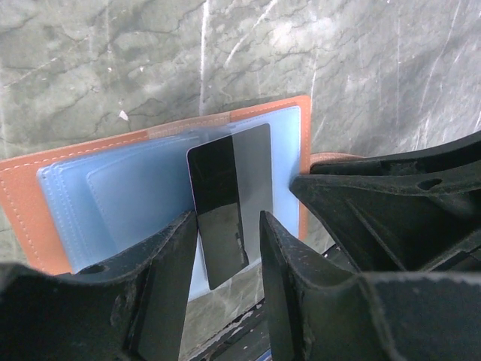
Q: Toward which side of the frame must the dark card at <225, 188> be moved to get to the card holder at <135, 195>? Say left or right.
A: Left.
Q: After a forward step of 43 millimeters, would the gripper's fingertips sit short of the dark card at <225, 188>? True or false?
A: False.
